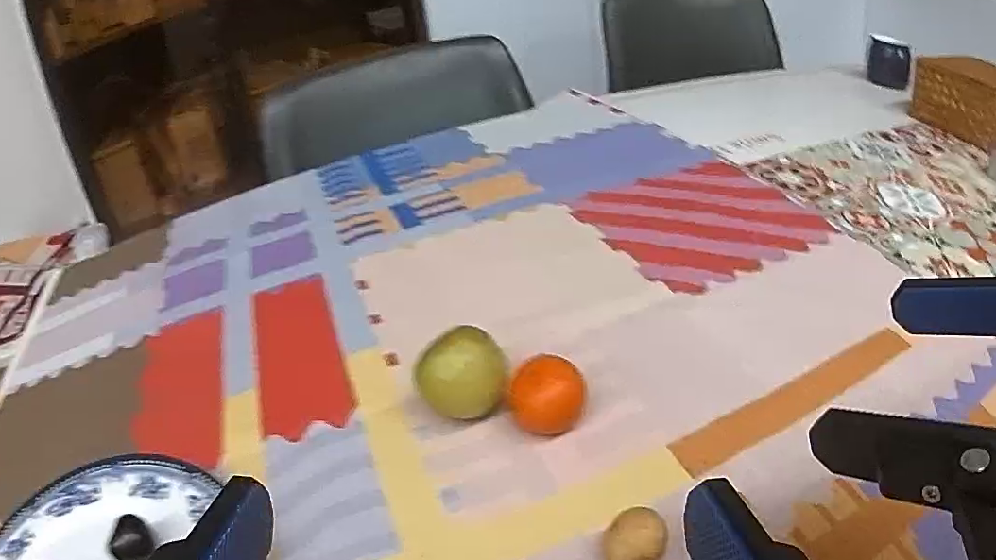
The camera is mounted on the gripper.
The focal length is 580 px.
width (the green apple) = 2 inches
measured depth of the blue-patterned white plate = 11 inches
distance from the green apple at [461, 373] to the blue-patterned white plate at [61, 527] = 10 inches
